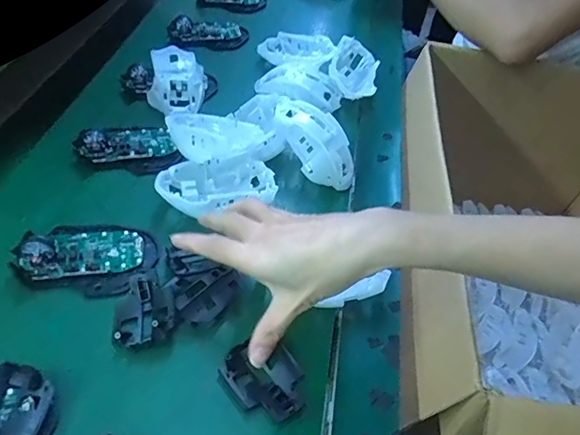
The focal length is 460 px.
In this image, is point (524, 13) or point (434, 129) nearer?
point (434, 129)

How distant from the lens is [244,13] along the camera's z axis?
0.740m

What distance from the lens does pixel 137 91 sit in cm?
55.4

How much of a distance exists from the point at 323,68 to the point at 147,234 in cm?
32.0

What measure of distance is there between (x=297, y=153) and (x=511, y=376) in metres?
0.429

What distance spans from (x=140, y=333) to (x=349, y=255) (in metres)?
0.184

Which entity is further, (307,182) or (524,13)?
(524,13)

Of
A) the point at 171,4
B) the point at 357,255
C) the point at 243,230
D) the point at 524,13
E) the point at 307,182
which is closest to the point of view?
the point at 357,255

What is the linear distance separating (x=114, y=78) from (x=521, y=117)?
1.945ft

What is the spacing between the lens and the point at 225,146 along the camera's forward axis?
1.392 ft

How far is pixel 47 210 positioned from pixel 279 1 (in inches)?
24.10

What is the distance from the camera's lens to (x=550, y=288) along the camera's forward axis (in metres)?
0.312

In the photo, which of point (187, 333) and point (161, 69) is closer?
point (187, 333)

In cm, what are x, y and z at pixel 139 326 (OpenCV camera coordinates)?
(-12.0, 8.6, 36.2)

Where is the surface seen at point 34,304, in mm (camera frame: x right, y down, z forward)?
(-208, 71, 372)

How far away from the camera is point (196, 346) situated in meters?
0.366

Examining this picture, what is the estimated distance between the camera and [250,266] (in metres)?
0.314

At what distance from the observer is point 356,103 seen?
1.885 feet

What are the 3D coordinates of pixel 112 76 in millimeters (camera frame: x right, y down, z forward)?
(-231, -183, 593)

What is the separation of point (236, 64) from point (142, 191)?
0.998 feet

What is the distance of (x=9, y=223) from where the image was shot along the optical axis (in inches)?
16.68

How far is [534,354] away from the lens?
0.649 m

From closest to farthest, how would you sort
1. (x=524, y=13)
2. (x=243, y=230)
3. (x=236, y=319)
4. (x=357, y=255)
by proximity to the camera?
(x=357, y=255) < (x=243, y=230) < (x=236, y=319) < (x=524, y=13)
